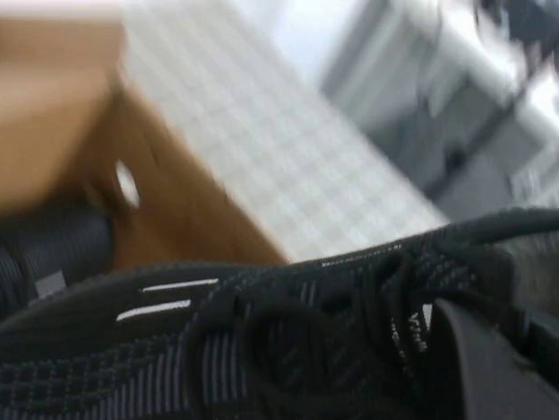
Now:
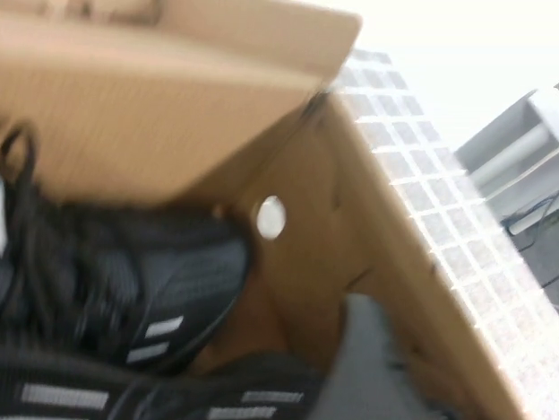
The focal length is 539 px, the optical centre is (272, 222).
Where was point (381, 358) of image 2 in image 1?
on the gripper
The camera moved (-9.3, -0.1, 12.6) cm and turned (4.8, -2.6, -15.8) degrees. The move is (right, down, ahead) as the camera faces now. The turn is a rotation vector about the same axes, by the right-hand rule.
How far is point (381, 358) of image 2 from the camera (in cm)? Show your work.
Match in image 1: it moves with the camera, so can't triangulate
Depth by eye ~ 9.8 cm
